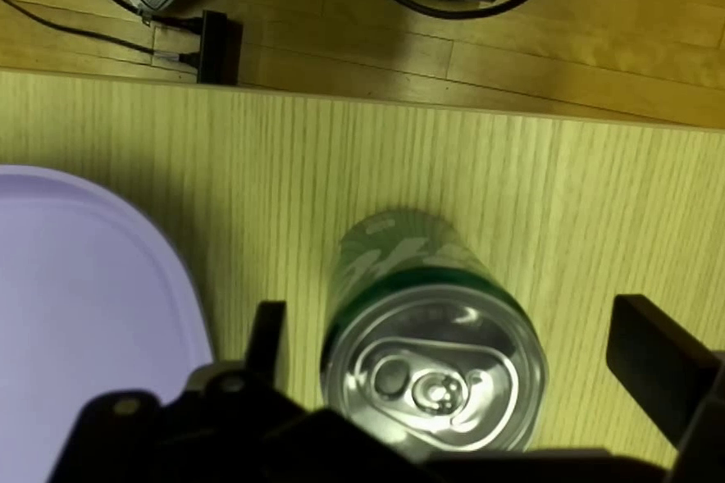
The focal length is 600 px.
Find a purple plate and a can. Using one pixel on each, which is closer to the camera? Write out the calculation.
Purple plate: at (5, 307), depth ≈ 24.2 cm
Can: at (431, 356), depth ≈ 14.4 cm
Comparison: 14.4 < 24.2
Answer: can
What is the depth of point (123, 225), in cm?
23.4
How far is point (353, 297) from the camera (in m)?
0.156
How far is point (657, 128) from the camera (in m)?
0.228
